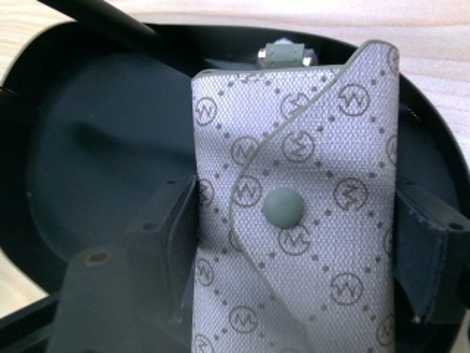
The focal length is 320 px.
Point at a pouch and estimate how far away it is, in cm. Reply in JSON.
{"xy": [297, 221], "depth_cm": 8.1}
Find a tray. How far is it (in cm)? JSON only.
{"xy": [80, 147], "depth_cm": 21.8}
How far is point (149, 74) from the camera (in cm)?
19.2
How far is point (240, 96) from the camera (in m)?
0.085
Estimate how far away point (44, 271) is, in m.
0.198
